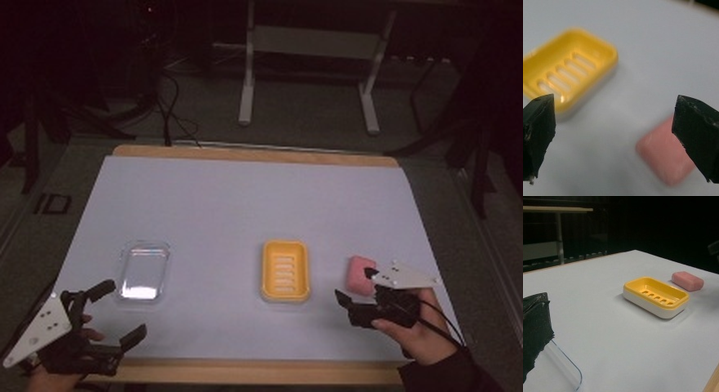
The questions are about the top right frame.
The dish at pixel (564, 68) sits 25 centimeters from the camera.
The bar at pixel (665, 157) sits 18 centimeters from the camera.
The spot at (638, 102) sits 25 centimeters from the camera.
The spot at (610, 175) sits 19 centimeters from the camera.
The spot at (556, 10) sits 34 centimeters from the camera.
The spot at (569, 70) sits 24 centimeters from the camera.
